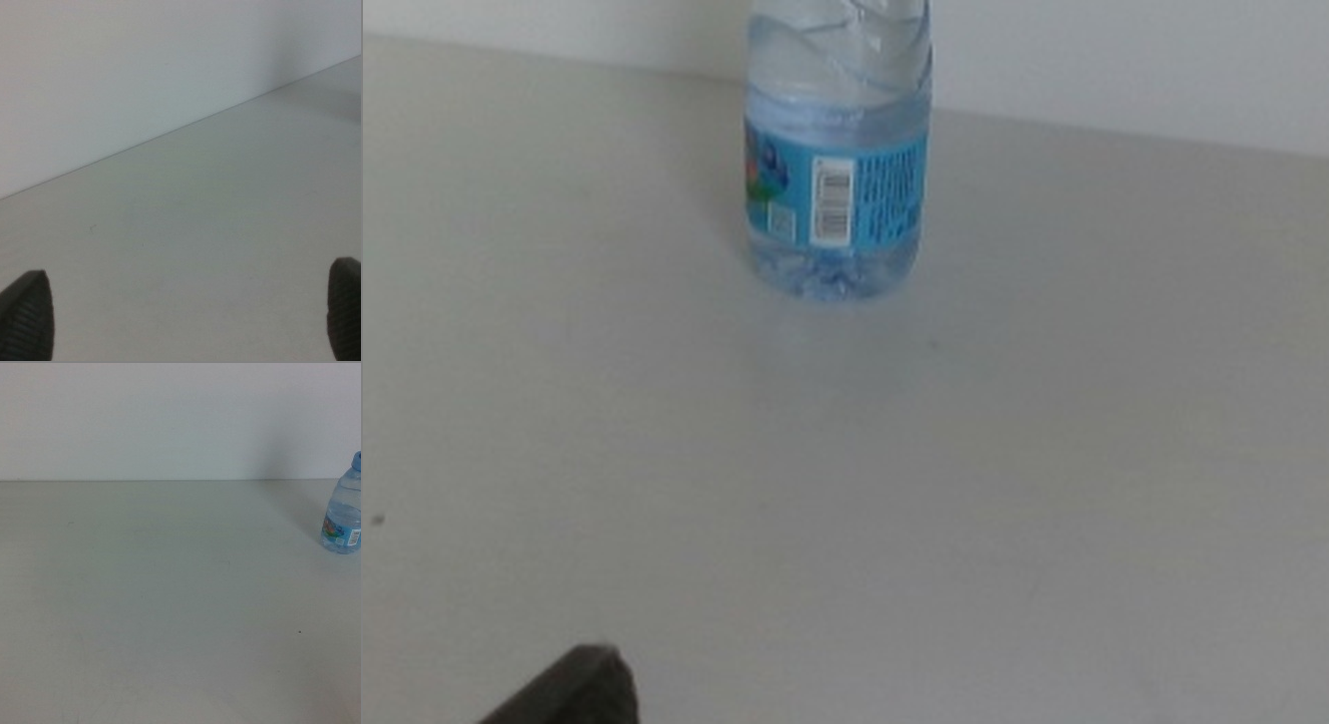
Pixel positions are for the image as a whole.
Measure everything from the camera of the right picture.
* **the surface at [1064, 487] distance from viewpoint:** 14.6 inches.
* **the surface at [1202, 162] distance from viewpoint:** 23.4 inches.
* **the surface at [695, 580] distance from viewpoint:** 13.0 inches.
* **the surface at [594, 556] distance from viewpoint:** 13.2 inches.
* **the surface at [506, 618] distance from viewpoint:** 12.4 inches.
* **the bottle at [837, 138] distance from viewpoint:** 16.2 inches.
